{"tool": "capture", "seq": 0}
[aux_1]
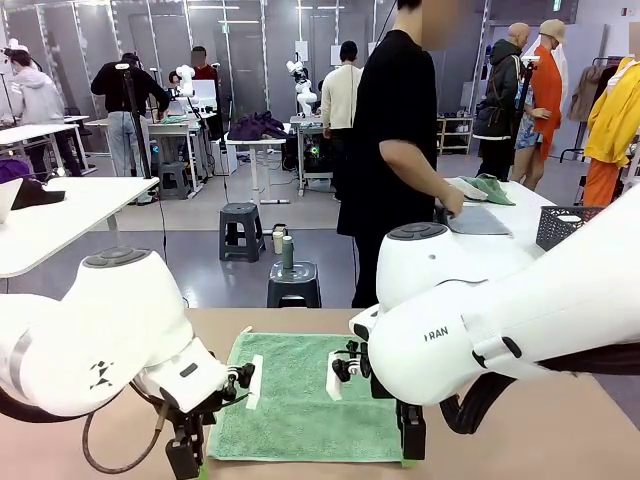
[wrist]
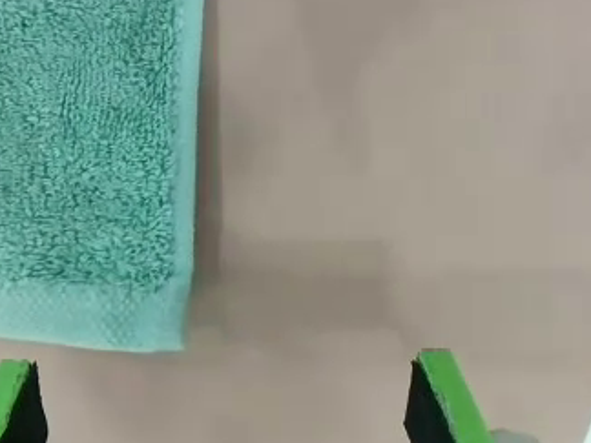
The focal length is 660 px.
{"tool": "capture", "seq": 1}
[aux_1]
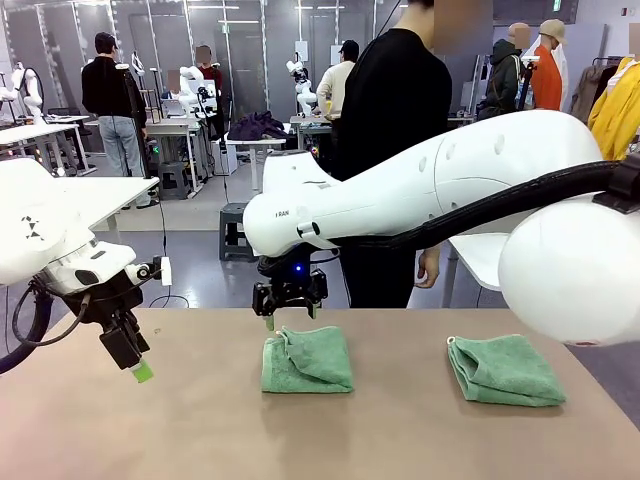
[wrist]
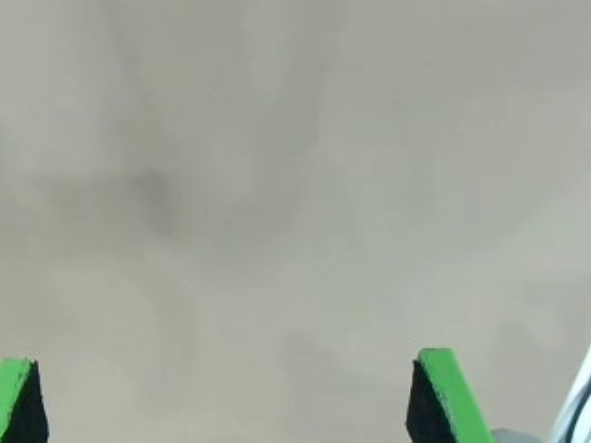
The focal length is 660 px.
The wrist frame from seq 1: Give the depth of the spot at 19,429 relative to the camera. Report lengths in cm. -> about 11.6 centimeters
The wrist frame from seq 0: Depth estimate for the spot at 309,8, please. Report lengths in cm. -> about 16.8 centimeters
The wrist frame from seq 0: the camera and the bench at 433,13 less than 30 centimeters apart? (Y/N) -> Y
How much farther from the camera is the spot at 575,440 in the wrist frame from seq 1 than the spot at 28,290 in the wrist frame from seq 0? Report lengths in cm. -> 31.8 centimeters
